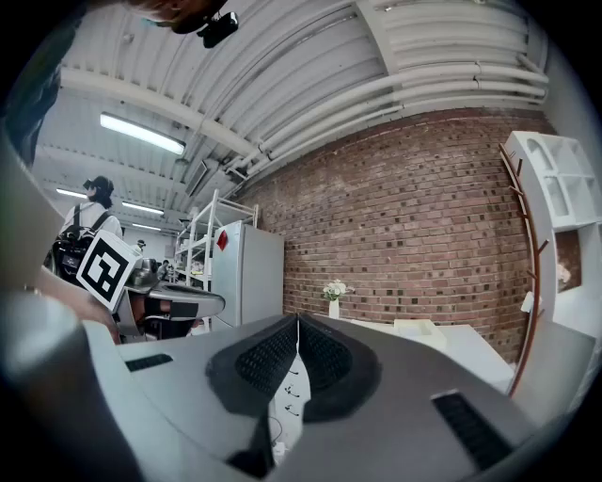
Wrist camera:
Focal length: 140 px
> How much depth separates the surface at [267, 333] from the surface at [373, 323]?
Approximately 81.7 cm.
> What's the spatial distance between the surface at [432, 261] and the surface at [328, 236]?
Roughly 82.4 cm.
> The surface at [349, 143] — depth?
Roughly 122.8 cm.
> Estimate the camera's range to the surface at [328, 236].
124.0 cm, roughly.
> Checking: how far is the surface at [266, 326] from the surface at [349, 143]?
About 164.2 cm, straight-line.
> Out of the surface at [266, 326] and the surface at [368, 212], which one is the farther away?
I think the surface at [368, 212].
